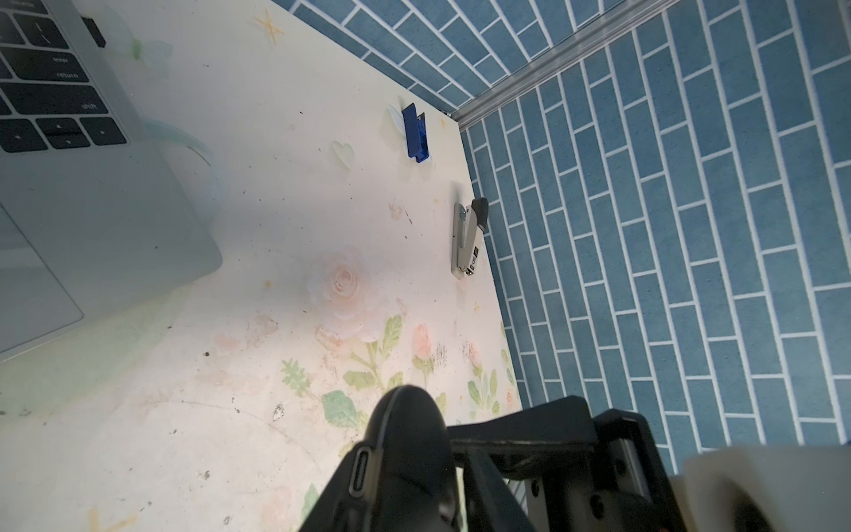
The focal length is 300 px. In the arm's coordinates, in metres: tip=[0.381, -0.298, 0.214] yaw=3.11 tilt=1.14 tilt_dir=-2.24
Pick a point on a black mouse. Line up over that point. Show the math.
Black mouse: pixel (404, 459)
Spot straight below the gripper: (193, 426)
Offset right in the picture ≈ -0.010 m (measured parallel to the ground, though from here the point appears right of the landing spot)
Offset up in the picture ≈ 0.000 m
Picture right, in the arm's axes = (cos(yaw), sin(yaw)) = (cos(3.11), sin(3.11)) = (-1.000, 0.032)
Picture up, in the arm's axes = (-sin(yaw), cos(yaw)) = (-0.032, -1.000)
Move = offset right × picture right + offset up × picture up = -0.010 × (-1.000, 0.032) + 0.000 × (-0.032, -1.000) = (0.010, 0.000) m
Target = tip + move = (0.381, -0.298) + (0.010, 0.000) = (0.391, -0.298) m
Distance to move = √(0.010² + 0.000²) = 0.010 m
Already lined up (within 0.02 m)? 0.010 < 0.02, so yes
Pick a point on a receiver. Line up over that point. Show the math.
Receiver: pixel (94, 32)
Spot straight below the gripper: (193, 426)
Offset right in the picture ≈ -0.112 m
Offset up in the picture ≈ 0.240 m
Picture right, in the arm's axes = (cos(yaw), sin(yaw)) = (cos(3.11), sin(3.11)) = (-1.000, 0.032)
Picture up, in the arm's axes = (-sin(yaw), cos(yaw)) = (-0.032, -1.000)
Move = offset right × picture right + offset up × picture up = -0.112 × (-1.000, 0.032) + 0.240 × (-0.032, -1.000) = (0.104, -0.244) m
Target = tip + move = (0.381, -0.298) + (0.104, -0.244) = (0.485, -0.542) m
Distance to move = √(0.104² + (-0.244)²) = 0.265 m
Already lined up (within 0.02 m)? 0.265 ≥ 0.02, so no
